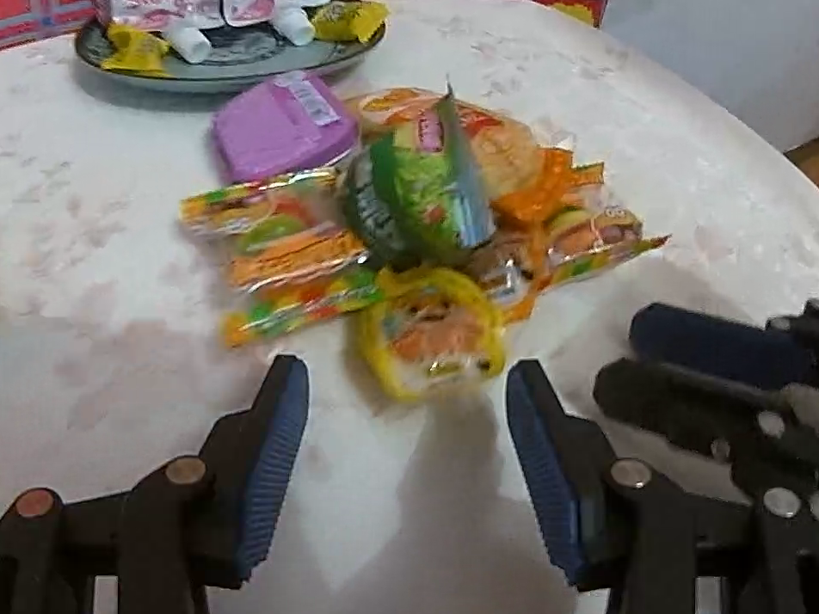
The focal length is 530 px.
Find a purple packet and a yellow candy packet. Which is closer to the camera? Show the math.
Purple packet: pixel (288, 122), depth ≈ 18.1 cm
Yellow candy packet: pixel (346, 21), depth ≈ 27.1 cm
Comparison: 18.1 < 27.1
Answer: purple packet
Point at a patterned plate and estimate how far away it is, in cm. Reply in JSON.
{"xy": [245, 57], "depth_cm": 26.0}
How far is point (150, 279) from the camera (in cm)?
14.7
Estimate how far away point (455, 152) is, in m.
0.135
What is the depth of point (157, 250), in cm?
15.6
